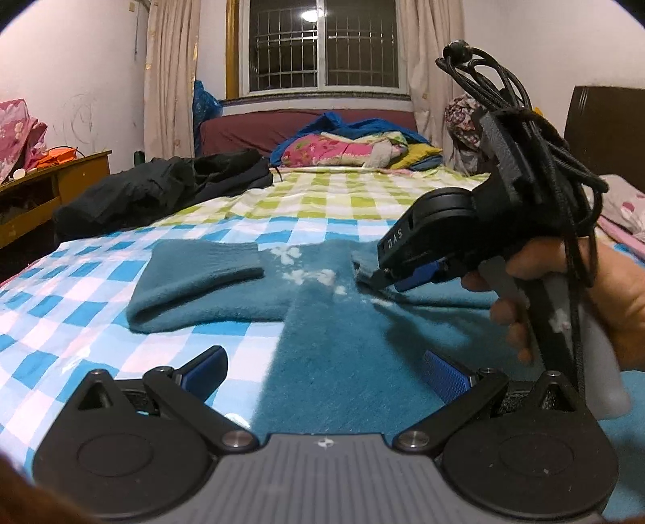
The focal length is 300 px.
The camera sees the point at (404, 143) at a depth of 1628 millimeters.
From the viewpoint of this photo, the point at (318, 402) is 179 millimeters away.
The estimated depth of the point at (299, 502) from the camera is 42 millimeters.
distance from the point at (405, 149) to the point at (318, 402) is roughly 1739 millimeters
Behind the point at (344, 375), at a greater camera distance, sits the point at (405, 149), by 1419 millimeters.
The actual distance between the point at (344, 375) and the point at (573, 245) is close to 161 millimeters.
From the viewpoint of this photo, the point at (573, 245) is 98 millimeters away.
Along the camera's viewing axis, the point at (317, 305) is 264 millimeters out.
